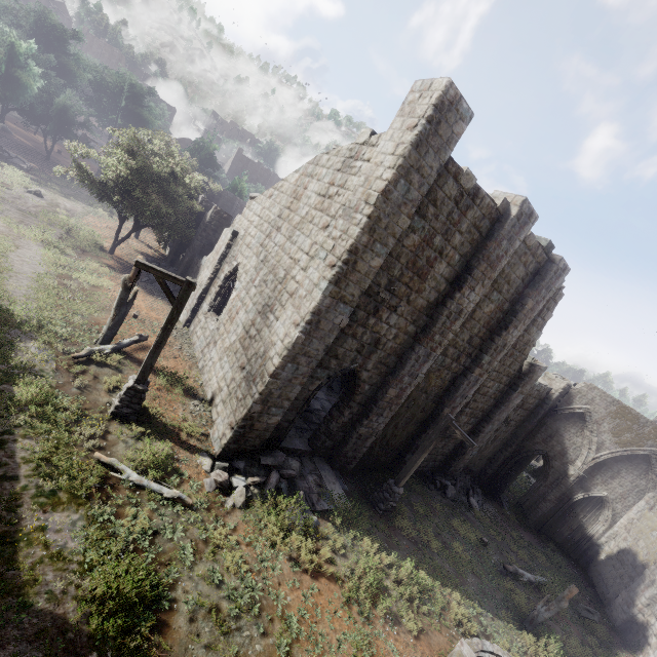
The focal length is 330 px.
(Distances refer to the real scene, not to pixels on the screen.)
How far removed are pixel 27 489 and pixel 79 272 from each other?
13.2 m

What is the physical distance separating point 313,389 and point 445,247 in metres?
6.52

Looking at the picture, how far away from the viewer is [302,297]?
9.89 metres

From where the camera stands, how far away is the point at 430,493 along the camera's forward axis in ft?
56.6

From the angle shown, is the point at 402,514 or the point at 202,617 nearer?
the point at 202,617

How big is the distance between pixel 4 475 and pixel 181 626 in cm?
478

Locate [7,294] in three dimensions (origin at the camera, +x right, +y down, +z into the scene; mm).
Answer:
(-11673, -1251, 11953)

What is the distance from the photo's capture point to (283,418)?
37.7 ft

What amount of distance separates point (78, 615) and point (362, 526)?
8.18 metres

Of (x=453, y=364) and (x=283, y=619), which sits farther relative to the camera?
(x=453, y=364)

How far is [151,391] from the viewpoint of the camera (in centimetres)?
1160

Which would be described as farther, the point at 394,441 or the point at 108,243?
the point at 108,243

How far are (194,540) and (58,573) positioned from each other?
8.61 ft

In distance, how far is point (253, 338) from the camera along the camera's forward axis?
12.0 meters

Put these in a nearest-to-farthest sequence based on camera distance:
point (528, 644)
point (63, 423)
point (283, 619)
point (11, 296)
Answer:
1. point (283, 619)
2. point (63, 423)
3. point (528, 644)
4. point (11, 296)

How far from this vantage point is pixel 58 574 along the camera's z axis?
19.4 feet

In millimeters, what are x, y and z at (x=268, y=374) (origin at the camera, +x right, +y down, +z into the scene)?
(-1808, 1375, 9891)

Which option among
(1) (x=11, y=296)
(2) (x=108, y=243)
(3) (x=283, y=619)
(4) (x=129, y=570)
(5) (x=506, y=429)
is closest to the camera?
(4) (x=129, y=570)

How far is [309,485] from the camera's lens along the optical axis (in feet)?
38.3

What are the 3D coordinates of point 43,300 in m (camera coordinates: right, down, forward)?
(-11.17, -1.11, 12.88)

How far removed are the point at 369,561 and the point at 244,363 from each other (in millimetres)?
7347

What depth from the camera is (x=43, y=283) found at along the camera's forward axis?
13.9 m

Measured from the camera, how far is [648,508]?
19656mm
